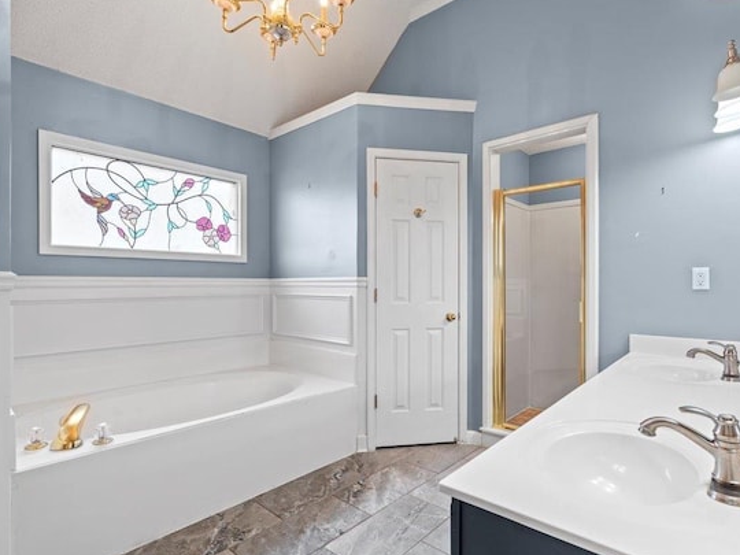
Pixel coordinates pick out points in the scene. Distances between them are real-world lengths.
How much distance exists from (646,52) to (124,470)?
3226mm

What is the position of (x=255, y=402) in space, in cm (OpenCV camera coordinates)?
(-83, 91, 298)

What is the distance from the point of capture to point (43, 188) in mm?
2419

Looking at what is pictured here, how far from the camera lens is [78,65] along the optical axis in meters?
2.47

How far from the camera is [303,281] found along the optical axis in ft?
10.3

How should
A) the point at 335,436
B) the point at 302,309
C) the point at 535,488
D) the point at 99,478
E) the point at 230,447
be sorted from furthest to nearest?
the point at 302,309
the point at 335,436
the point at 230,447
the point at 99,478
the point at 535,488

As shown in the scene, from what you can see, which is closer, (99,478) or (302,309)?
(99,478)

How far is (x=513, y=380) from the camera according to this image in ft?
10.4

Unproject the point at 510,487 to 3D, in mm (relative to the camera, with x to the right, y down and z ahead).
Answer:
(247, 367, 693)

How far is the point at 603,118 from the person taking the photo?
2225mm

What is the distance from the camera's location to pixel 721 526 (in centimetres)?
57

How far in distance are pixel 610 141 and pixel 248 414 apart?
2464 mm

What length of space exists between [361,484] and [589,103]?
254 cm

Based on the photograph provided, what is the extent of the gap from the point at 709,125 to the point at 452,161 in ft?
4.64

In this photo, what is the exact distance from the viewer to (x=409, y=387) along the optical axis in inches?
110

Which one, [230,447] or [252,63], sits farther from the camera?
[252,63]

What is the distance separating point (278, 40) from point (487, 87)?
5.08 ft

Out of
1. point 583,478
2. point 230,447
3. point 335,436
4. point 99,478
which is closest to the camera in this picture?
point 583,478

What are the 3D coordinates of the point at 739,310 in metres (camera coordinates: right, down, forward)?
(1.70, 0.15, 1.78)

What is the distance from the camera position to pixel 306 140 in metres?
3.16

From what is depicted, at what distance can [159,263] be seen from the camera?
9.48ft

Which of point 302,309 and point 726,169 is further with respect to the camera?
point 302,309

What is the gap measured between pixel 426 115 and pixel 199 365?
245 cm
